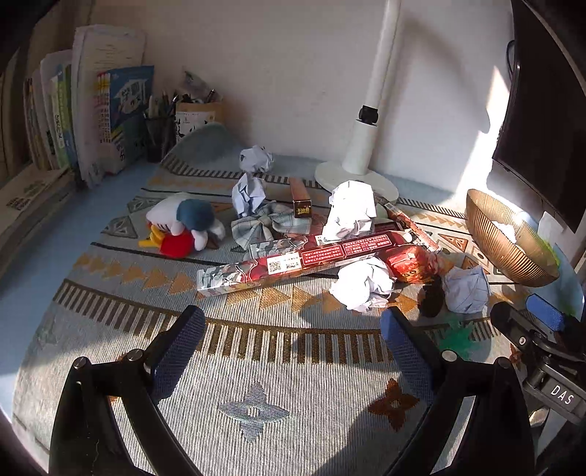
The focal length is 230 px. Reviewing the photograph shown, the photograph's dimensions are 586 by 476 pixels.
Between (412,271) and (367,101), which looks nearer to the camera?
(412,271)

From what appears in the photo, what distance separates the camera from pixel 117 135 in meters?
0.29

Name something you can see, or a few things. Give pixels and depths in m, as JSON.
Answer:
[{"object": "red snack bag", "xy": [412, 264], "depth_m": 0.170}, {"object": "long red box", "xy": [293, 260], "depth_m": 0.162}, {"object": "plush duck", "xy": [183, 229], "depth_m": 0.199}, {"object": "paper ball", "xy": [364, 287], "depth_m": 0.162}, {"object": "checked bow", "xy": [264, 222], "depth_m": 0.221}, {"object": "pen holder", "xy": [159, 132], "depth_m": 0.355}]

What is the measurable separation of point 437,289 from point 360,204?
0.12m

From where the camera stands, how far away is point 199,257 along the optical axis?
0.21 metres

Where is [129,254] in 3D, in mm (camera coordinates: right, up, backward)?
(-169, -10, -191)

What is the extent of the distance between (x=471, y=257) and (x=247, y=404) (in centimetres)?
37.3

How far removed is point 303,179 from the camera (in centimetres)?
37.5

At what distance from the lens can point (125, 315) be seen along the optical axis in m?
0.14

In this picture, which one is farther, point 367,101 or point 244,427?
point 367,101

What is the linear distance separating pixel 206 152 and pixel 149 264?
0.830ft

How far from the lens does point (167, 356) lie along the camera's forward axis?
6.8cm

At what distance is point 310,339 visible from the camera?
15.9 centimetres

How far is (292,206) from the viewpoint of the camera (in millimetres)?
303

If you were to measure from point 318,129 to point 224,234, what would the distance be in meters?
0.32

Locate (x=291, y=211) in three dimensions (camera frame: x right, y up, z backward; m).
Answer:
(0.001, 0.034, -0.230)

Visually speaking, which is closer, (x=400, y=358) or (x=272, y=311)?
(x=400, y=358)

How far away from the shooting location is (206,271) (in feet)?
0.55
